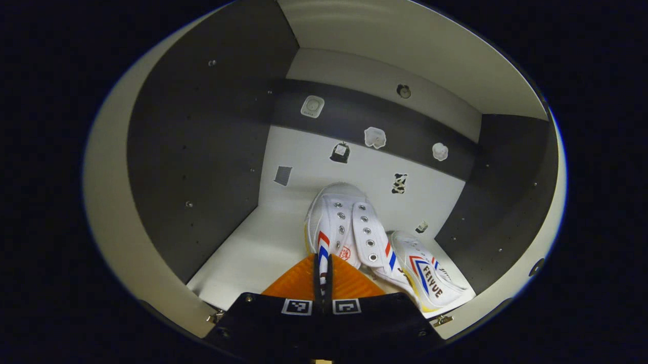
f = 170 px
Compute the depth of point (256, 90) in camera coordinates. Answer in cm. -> 17.7
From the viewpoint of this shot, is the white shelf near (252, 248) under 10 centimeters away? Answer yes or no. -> no
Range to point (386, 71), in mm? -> 228
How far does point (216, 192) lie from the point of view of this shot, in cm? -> 16.9
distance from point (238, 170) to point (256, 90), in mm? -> 133
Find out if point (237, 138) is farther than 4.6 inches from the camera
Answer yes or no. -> yes
